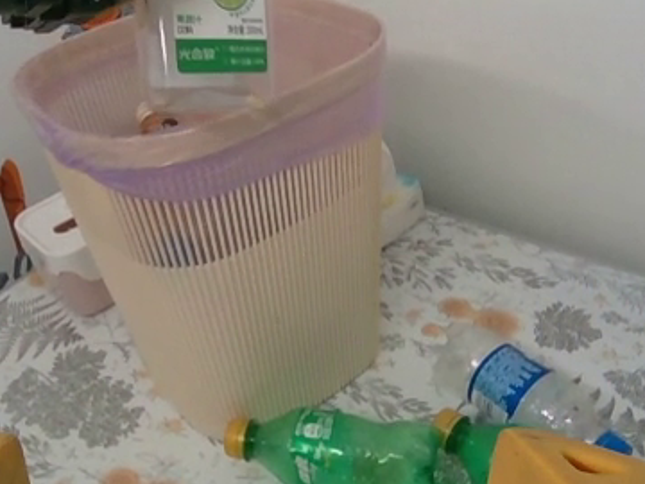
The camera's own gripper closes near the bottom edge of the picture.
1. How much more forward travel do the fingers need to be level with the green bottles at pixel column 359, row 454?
30.4 centimetres
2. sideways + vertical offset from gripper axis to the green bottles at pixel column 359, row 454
7.4 centimetres to the right / 30.5 centimetres down
